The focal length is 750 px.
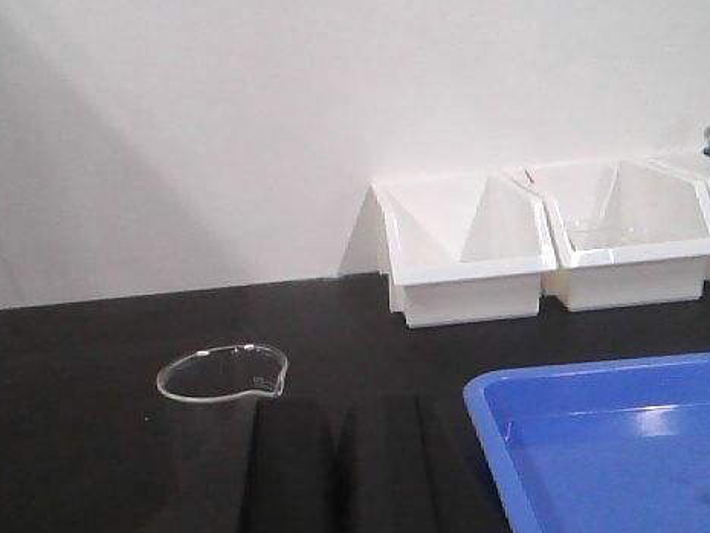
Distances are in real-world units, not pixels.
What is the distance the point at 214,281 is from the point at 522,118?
16.67 inches

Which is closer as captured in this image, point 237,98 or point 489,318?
point 489,318

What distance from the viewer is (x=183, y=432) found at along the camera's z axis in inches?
16.52

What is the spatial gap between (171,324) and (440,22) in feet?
1.497

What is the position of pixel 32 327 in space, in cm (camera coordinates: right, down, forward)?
(-36.4, 6.9, 84.9)

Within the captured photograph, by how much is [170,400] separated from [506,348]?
13.80 inches

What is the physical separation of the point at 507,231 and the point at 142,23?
0.469 m

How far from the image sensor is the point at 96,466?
54.4cm

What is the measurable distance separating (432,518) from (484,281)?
64.6 centimetres

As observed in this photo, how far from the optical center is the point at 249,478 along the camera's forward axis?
0.297 ft

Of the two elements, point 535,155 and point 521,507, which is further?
point 535,155

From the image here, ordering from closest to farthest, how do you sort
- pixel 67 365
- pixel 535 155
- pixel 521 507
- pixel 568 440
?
pixel 521 507
pixel 568 440
pixel 67 365
pixel 535 155

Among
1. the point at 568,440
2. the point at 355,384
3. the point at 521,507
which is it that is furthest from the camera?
the point at 355,384

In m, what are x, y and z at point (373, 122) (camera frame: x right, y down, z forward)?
(0.022, -0.170, 0.893)

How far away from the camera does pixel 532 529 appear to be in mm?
379

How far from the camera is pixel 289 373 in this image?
671 millimetres

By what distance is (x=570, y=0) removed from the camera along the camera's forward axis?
0.868 metres

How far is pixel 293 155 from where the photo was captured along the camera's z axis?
89.9 cm

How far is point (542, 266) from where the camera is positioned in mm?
707

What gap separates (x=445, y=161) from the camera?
2.989 ft

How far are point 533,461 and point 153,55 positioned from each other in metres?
0.622

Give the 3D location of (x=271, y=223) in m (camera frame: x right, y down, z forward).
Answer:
(-0.103, -0.052, 0.920)

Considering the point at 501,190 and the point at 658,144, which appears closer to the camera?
the point at 501,190
